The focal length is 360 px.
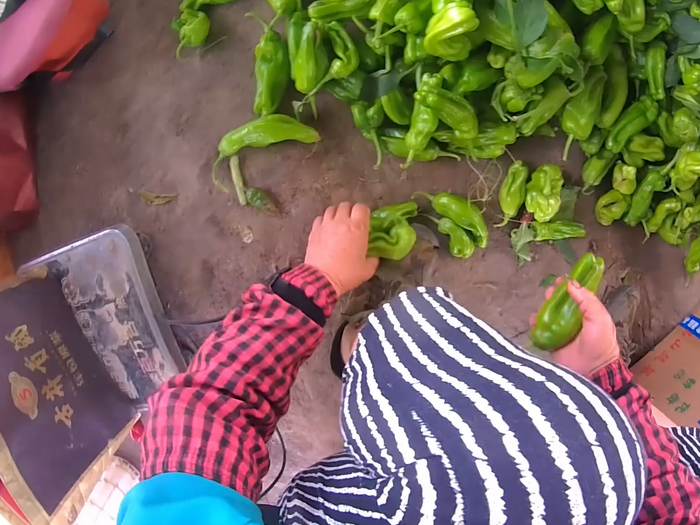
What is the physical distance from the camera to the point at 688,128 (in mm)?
295

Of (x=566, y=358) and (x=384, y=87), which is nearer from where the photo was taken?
(x=566, y=358)

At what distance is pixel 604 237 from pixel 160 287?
0.767 m

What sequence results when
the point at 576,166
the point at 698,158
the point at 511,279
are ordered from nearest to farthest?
the point at 698,158, the point at 576,166, the point at 511,279

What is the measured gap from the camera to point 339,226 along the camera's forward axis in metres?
0.426

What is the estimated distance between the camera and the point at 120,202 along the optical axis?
19.77 inches

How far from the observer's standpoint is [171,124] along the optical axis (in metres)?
0.461

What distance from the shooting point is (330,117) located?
45.7cm

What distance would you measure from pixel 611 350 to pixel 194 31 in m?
0.645

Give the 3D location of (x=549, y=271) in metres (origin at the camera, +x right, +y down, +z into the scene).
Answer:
(0.321, 0.017, 0.513)

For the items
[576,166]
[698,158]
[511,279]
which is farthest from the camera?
[511,279]

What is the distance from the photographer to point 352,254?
0.404m

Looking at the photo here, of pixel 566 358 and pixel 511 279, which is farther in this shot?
pixel 511 279

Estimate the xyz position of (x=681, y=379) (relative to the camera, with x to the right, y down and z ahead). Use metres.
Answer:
(0.590, 0.228, 0.413)

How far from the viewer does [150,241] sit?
51.5 centimetres

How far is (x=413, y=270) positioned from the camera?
474 mm

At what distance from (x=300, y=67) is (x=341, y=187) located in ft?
0.570

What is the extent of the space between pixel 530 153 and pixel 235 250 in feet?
1.492

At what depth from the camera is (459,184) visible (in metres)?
0.489

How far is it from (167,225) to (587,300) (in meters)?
0.575

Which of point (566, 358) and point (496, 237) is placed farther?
point (496, 237)

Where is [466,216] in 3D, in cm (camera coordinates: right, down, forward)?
(15.8, -6.3, 46.6)

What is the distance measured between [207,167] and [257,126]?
0.330ft
